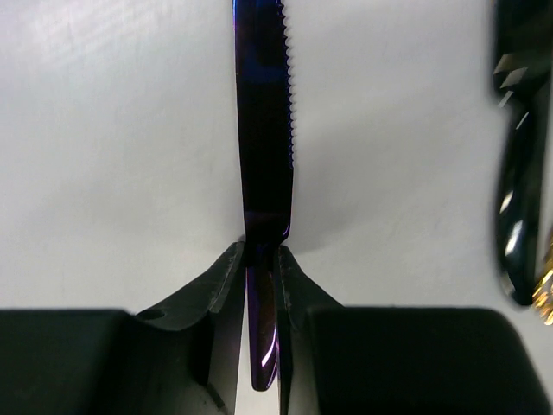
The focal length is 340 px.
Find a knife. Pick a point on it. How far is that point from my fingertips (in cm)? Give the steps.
Where the fingertips would meet: at (260, 251), depth ≈ 14.9 cm
Knife: at (260, 39), depth ≈ 10.8 cm
Ahead = object depth − fingertip depth = 10.8 − 14.9 = -4.1 cm
Right of the fingertips ≈ 0.1 cm
Down from the fingertips ≈ -7.3 cm
Straight-line distance = √(ahead² + right² + down²) = √((-4.1)² + 0.1² + (-7.3)²) = 8.4 cm
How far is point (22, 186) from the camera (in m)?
0.134
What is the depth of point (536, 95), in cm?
11.5
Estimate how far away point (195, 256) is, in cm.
14.9
